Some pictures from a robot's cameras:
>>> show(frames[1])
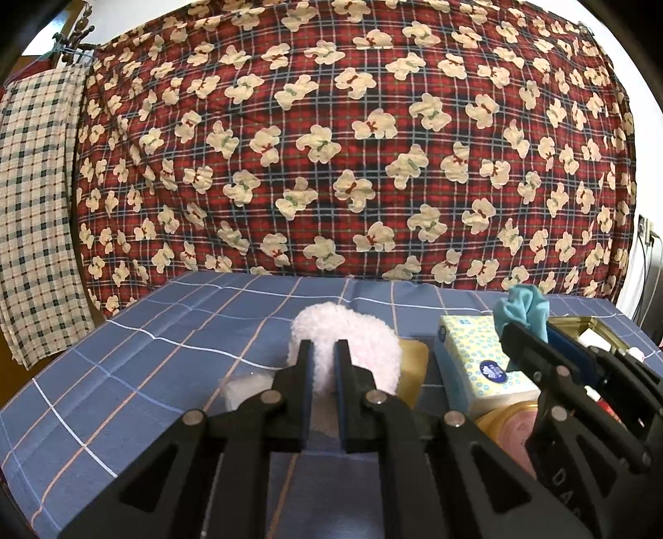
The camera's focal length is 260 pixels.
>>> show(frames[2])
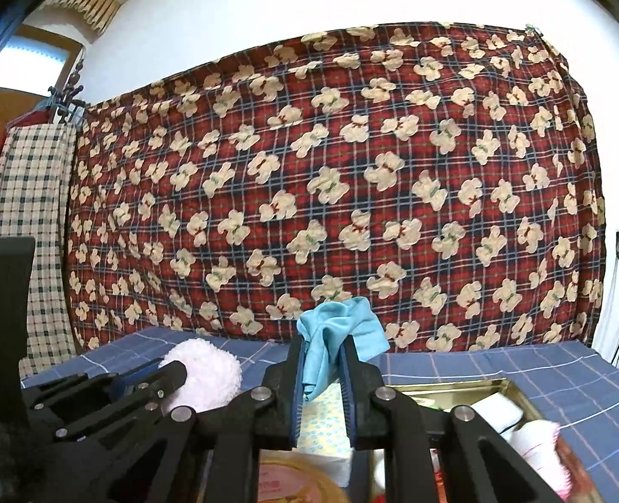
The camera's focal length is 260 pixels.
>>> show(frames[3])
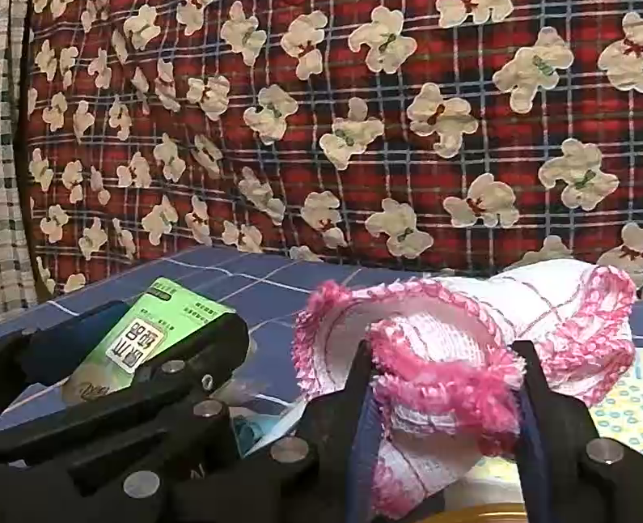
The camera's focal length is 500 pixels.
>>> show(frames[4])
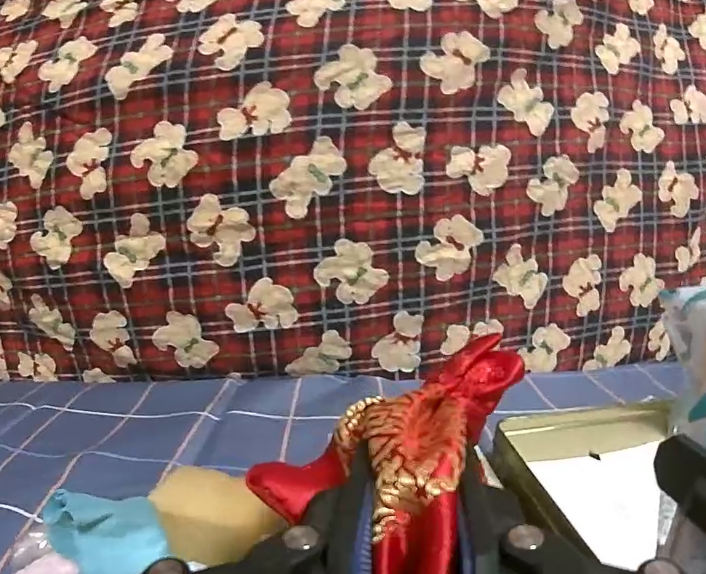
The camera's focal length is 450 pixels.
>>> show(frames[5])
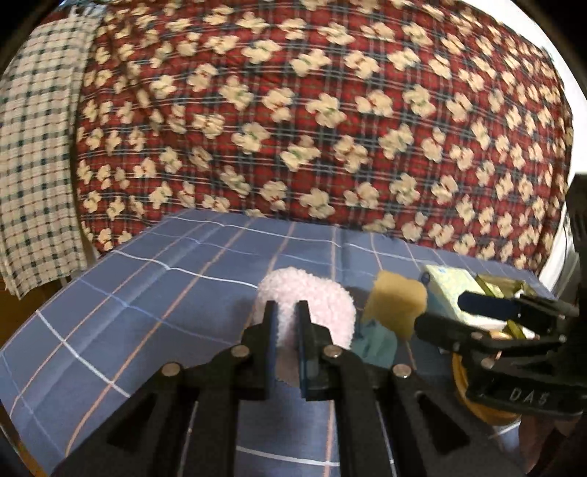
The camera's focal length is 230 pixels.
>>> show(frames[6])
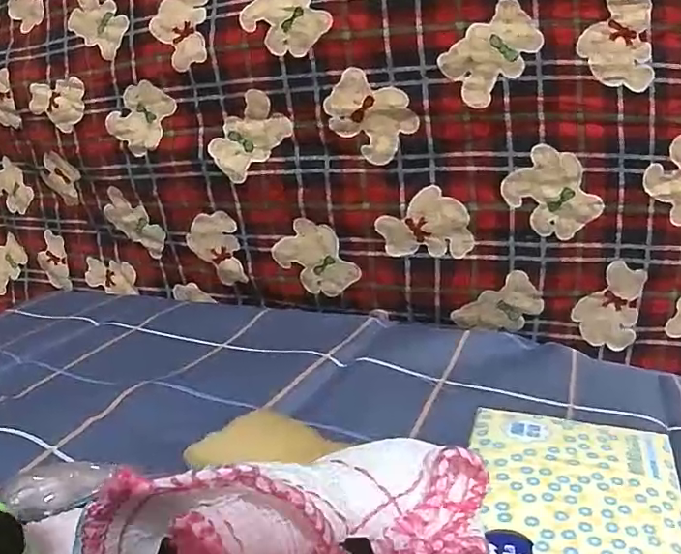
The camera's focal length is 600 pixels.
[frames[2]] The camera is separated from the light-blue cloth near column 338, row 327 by 12 cm.
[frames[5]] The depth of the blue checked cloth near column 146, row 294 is 23 cm.
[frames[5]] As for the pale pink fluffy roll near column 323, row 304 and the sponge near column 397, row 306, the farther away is the sponge.
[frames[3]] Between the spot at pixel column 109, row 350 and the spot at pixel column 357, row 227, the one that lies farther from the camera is the spot at pixel column 357, row 227.
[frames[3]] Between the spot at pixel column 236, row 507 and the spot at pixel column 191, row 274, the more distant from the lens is the spot at pixel column 191, row 274.
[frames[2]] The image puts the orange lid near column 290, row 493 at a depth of 13 cm.
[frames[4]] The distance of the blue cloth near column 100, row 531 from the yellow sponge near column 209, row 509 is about 6 cm.
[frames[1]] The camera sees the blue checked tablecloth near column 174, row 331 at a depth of 30 cm.
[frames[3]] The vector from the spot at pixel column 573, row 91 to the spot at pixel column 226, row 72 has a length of 41 cm.
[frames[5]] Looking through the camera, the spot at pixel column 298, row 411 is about 14 cm away.
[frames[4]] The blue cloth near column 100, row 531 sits 14 cm from the camera.
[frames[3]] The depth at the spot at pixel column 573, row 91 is 39 cm.
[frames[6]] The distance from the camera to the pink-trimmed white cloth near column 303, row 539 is 11 cm.
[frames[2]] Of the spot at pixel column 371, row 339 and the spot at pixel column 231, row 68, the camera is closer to the spot at pixel column 371, row 339.
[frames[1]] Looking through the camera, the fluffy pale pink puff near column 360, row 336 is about 14 cm away.
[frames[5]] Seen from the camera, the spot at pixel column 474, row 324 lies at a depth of 17 cm.
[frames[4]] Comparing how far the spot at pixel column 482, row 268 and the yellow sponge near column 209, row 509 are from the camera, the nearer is the yellow sponge near column 209, row 509.
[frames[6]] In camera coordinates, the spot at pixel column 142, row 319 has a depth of 51 cm.
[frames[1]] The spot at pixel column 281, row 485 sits 13 cm from the camera.
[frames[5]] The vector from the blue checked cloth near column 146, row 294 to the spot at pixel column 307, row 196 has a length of 36 cm.
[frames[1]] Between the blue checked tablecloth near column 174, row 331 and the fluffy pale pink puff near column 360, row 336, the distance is 28 cm.
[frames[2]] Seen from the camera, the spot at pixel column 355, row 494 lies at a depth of 16 cm.
